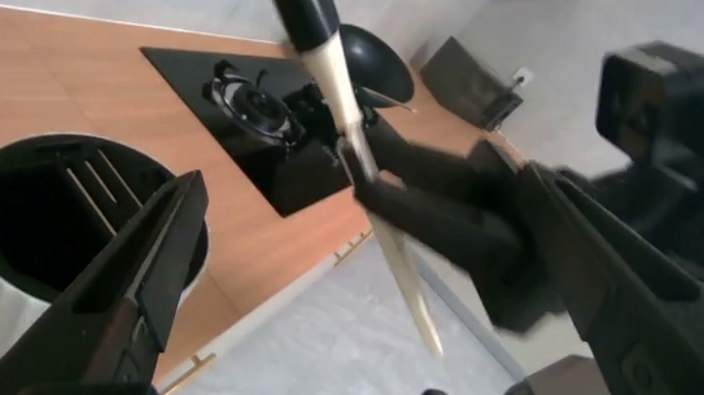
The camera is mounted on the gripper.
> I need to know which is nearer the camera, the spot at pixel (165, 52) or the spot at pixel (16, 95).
The spot at pixel (16, 95).
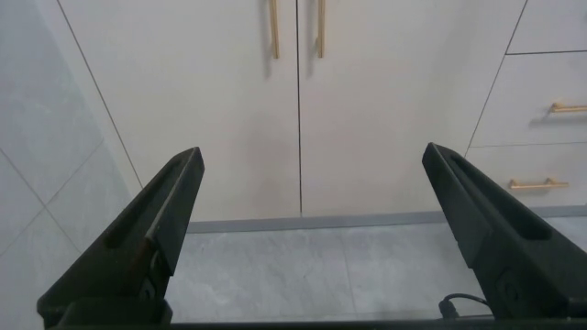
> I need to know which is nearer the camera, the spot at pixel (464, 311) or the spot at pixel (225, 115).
The spot at pixel (225, 115).
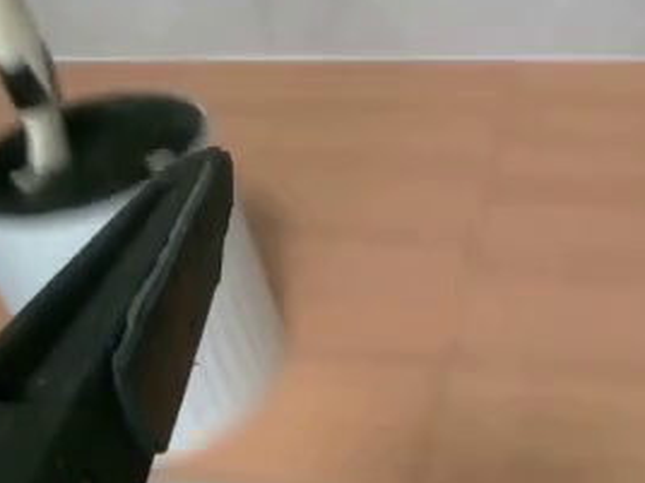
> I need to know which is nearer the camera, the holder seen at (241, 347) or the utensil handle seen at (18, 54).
The utensil handle.
